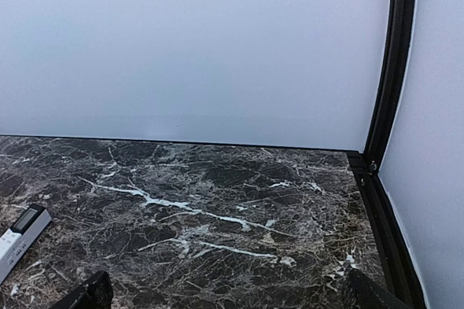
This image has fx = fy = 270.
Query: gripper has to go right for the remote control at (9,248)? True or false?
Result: false
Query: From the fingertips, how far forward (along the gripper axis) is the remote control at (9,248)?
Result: 3.7 in more.
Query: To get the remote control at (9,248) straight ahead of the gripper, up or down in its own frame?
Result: It's down.
